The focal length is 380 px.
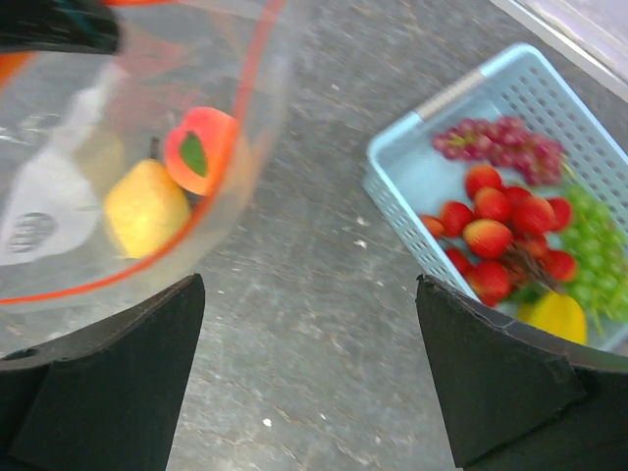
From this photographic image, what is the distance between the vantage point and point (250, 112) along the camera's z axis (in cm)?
42.7

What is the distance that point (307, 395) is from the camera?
381mm

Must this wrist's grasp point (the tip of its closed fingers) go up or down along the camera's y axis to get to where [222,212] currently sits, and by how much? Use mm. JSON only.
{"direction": "up", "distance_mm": 43}

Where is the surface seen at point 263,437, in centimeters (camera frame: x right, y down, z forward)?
(-4.9, 19.6, 37.1)

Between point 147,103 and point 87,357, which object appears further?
point 147,103

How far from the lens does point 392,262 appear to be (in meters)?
0.411

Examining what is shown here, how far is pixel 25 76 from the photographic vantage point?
0.410 meters

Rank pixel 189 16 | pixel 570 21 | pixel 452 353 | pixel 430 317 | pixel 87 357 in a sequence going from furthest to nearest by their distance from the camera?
pixel 570 21 → pixel 189 16 → pixel 430 317 → pixel 452 353 → pixel 87 357

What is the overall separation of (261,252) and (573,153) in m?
0.337

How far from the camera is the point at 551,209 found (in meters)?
0.363

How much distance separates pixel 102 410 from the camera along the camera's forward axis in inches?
3.05

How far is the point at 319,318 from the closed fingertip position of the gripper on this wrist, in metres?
0.254

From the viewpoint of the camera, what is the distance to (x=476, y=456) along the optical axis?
0.095 m

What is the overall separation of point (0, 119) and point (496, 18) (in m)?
0.582

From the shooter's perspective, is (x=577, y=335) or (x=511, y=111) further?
(x=511, y=111)

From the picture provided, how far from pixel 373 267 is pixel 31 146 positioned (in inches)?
15.02

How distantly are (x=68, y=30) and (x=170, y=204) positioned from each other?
22.6 cm

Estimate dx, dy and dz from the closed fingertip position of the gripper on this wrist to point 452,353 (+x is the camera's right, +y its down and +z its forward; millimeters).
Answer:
(42, 17, -39)

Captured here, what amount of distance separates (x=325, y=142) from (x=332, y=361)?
235 mm

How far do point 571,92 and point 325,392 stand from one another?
0.376 meters

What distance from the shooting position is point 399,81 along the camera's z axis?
44.8 cm

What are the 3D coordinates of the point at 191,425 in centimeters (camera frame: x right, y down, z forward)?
(-11.8, 18.3, 36.8)

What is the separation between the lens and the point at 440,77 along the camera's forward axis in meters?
0.453

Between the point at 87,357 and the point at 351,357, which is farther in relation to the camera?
the point at 351,357

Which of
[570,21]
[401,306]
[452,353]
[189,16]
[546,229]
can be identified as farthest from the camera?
[570,21]

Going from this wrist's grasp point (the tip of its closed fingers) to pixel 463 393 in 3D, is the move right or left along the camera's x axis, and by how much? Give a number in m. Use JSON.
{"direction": "right", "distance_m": 0.042}

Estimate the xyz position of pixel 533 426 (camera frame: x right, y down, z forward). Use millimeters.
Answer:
(41, 35, 71)
